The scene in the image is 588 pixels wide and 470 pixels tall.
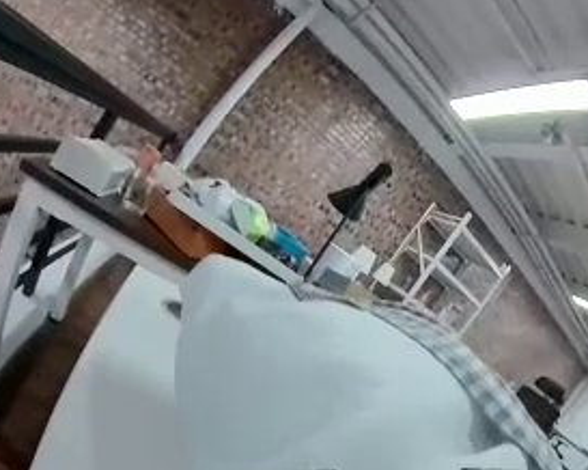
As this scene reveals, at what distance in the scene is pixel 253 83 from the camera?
285.3 cm

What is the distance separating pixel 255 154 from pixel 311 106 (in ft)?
2.130

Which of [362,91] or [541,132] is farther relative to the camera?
[362,91]

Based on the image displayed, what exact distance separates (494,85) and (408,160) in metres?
1.111

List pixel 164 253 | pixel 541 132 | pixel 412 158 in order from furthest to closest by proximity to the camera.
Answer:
pixel 412 158, pixel 541 132, pixel 164 253

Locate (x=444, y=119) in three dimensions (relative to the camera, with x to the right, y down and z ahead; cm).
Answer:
(134.2, -114.3, 286.6)

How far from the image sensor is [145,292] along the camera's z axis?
47.6 centimetres

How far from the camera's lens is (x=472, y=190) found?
3.430 meters

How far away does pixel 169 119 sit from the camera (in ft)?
9.101

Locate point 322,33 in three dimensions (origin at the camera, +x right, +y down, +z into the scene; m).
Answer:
(0.163, -1.795, 2.833)

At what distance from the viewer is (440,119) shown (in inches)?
115.25

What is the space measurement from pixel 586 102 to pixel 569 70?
789mm

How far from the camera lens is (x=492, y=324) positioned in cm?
388.9

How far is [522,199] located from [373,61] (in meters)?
2.478

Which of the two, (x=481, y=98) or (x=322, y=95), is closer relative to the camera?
(x=481, y=98)

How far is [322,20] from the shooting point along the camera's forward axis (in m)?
2.807

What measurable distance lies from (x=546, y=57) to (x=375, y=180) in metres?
2.090

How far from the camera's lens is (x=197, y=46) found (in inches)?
106.78

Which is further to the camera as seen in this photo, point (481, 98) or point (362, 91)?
point (362, 91)

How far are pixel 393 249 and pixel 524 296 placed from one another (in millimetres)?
2483

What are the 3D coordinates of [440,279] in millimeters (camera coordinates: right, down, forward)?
(1595, 449, 3324)

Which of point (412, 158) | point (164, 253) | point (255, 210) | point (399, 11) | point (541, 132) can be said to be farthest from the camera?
point (412, 158)

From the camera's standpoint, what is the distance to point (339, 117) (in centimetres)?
305.1
